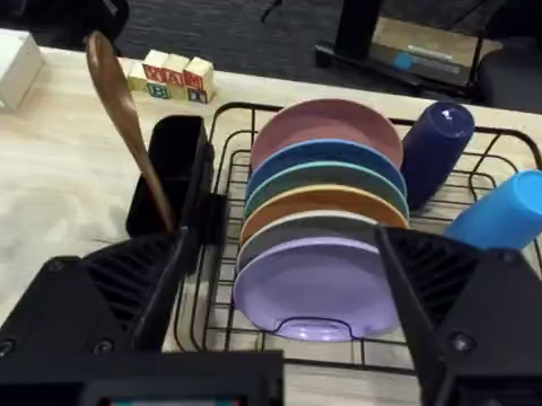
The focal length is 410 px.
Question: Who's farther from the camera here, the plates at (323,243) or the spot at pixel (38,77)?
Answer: the spot at pixel (38,77)

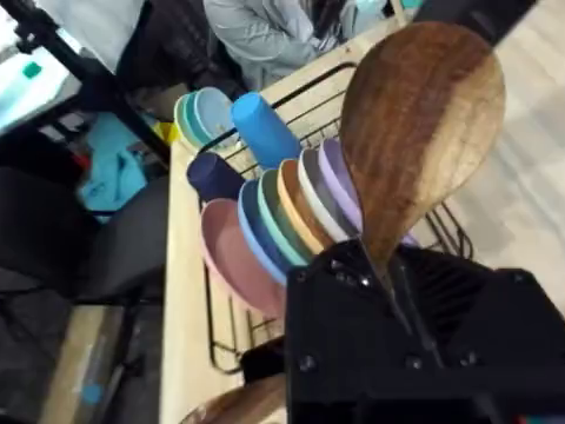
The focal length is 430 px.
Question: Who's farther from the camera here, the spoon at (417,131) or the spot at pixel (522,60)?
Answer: the spot at pixel (522,60)

